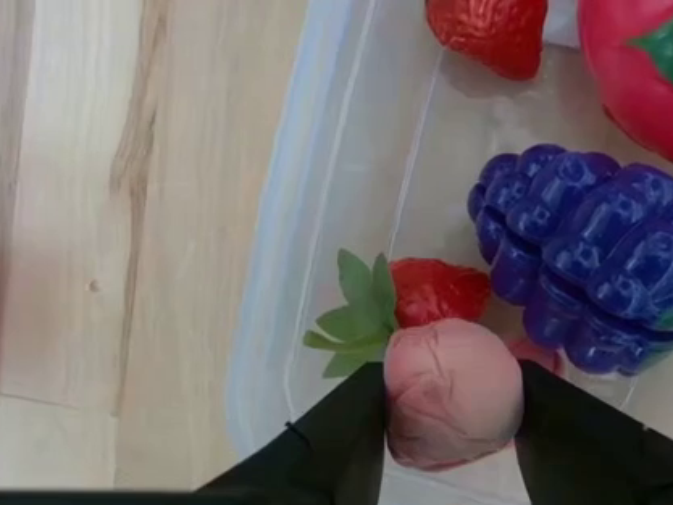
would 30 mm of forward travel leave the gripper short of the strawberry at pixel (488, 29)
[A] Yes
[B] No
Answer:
[A]
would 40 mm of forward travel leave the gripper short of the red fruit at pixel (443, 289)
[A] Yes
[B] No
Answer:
[B]
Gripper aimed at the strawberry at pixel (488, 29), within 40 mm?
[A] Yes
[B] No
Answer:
[B]
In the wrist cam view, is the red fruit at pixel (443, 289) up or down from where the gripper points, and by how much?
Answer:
10 mm up
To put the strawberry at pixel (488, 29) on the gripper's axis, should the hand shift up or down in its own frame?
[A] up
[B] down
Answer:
[A]
